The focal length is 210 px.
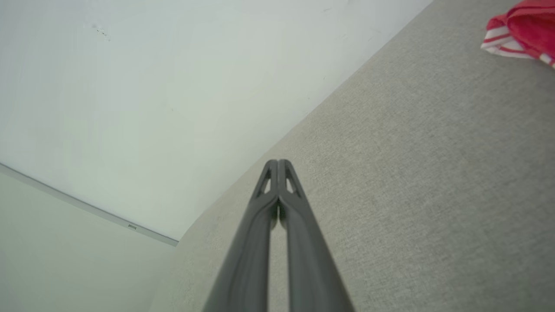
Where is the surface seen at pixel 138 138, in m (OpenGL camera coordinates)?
(-0.487, 0.053, -0.740)

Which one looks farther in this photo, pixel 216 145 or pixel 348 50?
pixel 216 145

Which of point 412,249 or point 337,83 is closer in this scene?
point 412,249

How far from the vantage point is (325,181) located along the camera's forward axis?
0.273m

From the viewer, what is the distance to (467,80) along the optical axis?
196mm

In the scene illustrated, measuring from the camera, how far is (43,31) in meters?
0.526

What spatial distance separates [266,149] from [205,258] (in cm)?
39.0

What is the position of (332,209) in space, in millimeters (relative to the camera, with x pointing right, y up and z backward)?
(64, -63, -238)

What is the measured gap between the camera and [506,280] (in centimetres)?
11.3

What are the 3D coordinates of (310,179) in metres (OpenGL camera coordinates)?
(0.049, -0.038, -0.300)

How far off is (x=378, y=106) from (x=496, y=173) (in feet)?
0.506

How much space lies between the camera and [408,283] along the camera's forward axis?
0.489ft

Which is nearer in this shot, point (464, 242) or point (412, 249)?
point (464, 242)

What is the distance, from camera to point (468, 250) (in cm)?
13.3

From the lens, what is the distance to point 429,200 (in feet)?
0.545

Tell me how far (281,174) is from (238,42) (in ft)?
1.791

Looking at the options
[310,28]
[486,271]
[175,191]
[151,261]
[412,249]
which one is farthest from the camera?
[151,261]

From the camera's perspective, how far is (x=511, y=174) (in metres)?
0.135

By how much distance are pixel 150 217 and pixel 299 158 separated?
97.0 centimetres

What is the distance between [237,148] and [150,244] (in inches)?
31.93

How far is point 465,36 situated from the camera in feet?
0.747

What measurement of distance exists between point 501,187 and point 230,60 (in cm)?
57.9

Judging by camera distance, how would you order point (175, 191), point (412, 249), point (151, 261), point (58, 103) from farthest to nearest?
point (151, 261) > point (175, 191) > point (58, 103) > point (412, 249)
